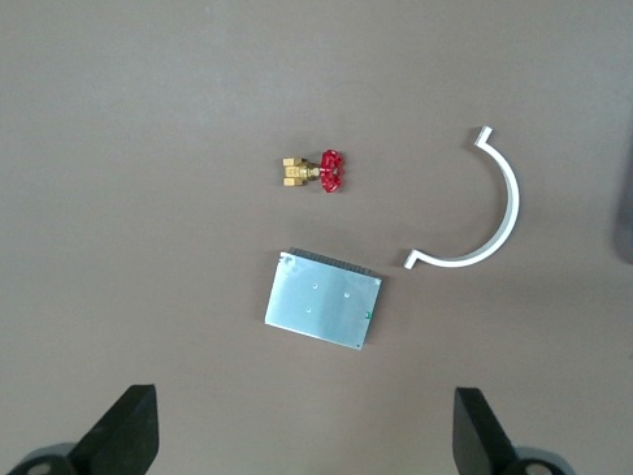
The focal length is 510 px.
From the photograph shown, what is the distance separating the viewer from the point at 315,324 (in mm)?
649

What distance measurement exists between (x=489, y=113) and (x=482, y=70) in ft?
0.17

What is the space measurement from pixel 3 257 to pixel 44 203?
0.10 meters

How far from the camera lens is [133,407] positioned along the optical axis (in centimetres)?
13.9

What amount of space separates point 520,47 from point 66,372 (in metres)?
0.76

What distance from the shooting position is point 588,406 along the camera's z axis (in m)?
0.66

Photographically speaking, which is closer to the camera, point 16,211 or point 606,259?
point 606,259

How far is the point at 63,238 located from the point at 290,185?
1.087 ft

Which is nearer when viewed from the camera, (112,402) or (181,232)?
(181,232)

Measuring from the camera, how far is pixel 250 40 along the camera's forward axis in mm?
621

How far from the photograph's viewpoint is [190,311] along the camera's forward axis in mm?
703

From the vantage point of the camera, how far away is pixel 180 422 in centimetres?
73.9

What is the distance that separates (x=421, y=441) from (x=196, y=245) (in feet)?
1.34

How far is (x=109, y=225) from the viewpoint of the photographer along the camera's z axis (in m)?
0.69

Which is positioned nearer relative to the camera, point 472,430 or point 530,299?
point 472,430

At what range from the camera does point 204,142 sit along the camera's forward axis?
65.4cm

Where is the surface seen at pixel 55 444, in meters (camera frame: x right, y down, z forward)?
(-0.390, 0.309, 0.772)

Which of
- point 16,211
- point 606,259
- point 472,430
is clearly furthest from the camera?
point 16,211

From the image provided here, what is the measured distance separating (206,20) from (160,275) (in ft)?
1.11

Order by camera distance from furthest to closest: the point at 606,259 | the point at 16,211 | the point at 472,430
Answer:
the point at 16,211
the point at 606,259
the point at 472,430

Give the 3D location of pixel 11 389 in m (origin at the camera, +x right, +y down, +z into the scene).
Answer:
(-0.450, 0.224, 0.762)

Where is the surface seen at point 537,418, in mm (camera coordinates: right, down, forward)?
(298, 244, 671)

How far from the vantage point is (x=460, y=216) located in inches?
24.86
